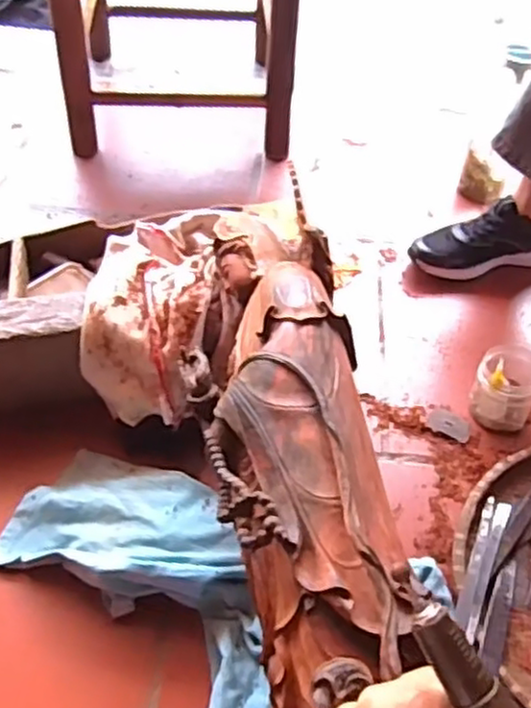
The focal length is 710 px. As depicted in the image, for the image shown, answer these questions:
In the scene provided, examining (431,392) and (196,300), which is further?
(431,392)

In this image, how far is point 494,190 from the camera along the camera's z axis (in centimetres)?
117.0

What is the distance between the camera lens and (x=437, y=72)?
60.29 inches

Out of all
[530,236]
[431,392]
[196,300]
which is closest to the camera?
[196,300]

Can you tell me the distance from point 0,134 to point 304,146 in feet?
1.765

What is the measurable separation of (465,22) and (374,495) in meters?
1.706

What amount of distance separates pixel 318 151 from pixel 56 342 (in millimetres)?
660

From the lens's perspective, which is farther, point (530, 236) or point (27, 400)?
point (530, 236)

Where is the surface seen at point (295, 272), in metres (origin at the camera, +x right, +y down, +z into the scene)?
(0.029, -0.080, 0.692)

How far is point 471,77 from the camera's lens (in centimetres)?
153.0

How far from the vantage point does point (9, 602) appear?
71.9cm

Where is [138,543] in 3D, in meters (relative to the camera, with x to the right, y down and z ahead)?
(-0.125, 0.188, 0.717)

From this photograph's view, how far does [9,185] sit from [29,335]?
1.536ft

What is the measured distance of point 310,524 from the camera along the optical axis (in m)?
0.538

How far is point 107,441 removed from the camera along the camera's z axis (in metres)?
0.844

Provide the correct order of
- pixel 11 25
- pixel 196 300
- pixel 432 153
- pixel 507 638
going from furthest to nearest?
pixel 11 25 > pixel 432 153 > pixel 196 300 > pixel 507 638

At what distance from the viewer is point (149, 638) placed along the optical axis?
27.79 inches

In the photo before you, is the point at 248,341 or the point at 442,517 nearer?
the point at 248,341

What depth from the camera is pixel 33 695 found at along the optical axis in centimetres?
66.7

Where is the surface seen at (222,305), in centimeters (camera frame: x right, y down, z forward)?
(-4.8, -5.4, 79.1)

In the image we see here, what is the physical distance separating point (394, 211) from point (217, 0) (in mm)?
1271

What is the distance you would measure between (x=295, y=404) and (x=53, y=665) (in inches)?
13.74

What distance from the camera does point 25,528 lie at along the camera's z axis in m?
0.753
